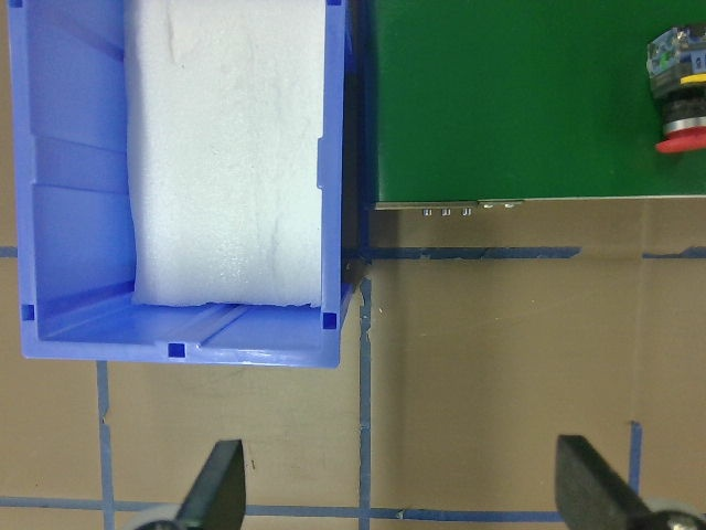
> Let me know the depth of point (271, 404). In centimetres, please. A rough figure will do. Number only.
46
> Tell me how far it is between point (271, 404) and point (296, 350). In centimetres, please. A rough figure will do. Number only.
16
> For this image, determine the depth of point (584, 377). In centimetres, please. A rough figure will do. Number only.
44
